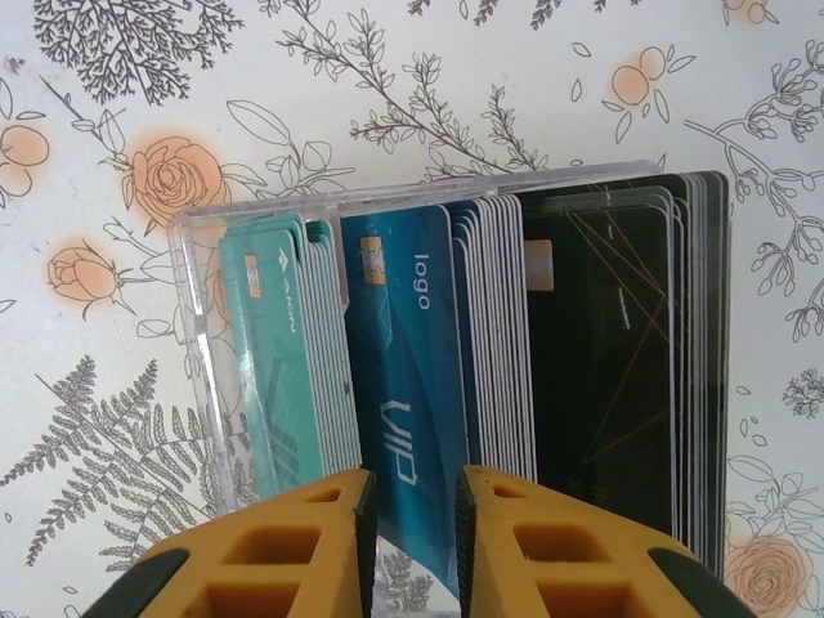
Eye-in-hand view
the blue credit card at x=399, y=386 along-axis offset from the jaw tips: 1in
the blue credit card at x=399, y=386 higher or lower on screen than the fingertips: higher
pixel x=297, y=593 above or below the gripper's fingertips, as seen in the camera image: below
